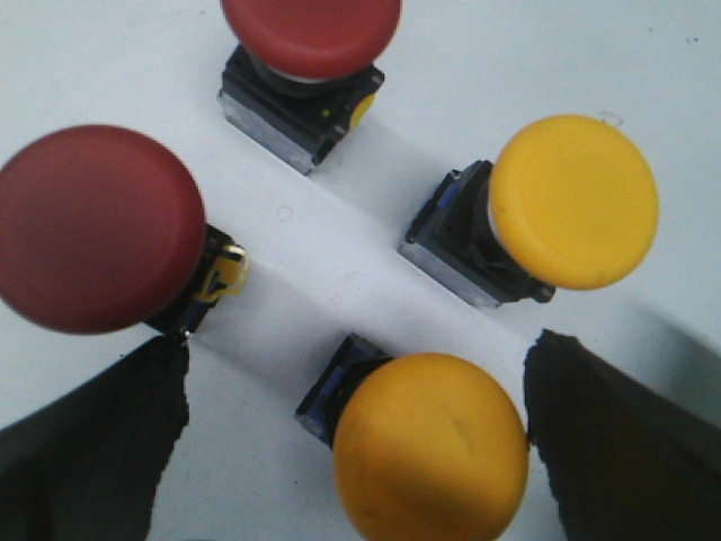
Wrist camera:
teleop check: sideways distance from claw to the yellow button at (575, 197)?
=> Right 2 inches
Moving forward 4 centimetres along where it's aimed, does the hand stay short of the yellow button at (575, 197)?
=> No
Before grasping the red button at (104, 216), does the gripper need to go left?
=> Yes
